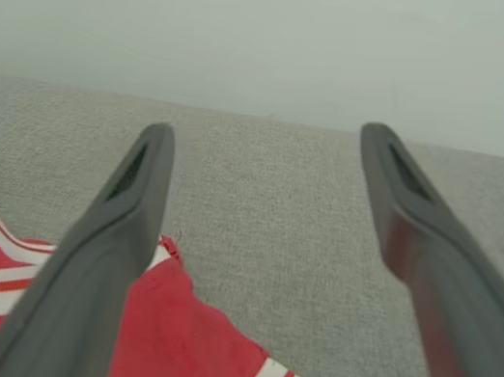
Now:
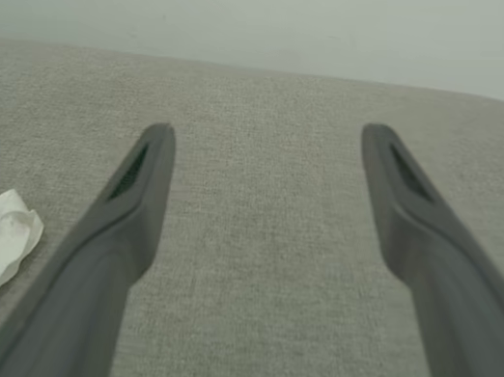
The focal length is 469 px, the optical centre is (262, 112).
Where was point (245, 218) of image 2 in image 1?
[286, 284]
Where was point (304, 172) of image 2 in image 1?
[344, 238]
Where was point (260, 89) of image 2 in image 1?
[301, 147]
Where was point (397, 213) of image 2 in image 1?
on the gripper
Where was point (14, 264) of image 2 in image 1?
hidden
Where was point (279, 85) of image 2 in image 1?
[320, 144]
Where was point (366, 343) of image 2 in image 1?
out of view
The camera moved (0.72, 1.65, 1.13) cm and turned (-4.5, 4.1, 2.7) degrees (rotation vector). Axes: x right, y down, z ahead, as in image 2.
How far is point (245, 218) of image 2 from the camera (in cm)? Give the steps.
In image 1: (286, 284)
Lens distortion: small
Without the rotation = (286, 284) rotated by (4.5, -4.1, -2.7) degrees = (259, 243)
Parallax in y = 243 - 218 = 25 px
Pixels from centre = 243 - 112 = 131 px
Depth = (focal length * move down - pixels from centre * move ahead) / parallax = (469 * 1.65 - 131 * 1.13) / 25 = (773.85 - 148.03) / 25 = 625.82 / 25 = 25.0 cm
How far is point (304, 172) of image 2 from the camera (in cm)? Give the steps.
In image 1: (344, 238)
Lens distortion: small
Without the rotation = (344, 238) rotated by (4.5, -4.1, -2.7) degrees = (313, 195)
Parallax in y = 195 - 172 = 23 px
Pixels from centre = 195 - 112 = 83 px
Depth = (focal length * move down - pixels from centre * move ahead) / parallax = (469 * 1.65 - 83 * 1.13) / 23 = (773.85 - 93.79) / 23 = 680.06 / 23 = 29.6 cm
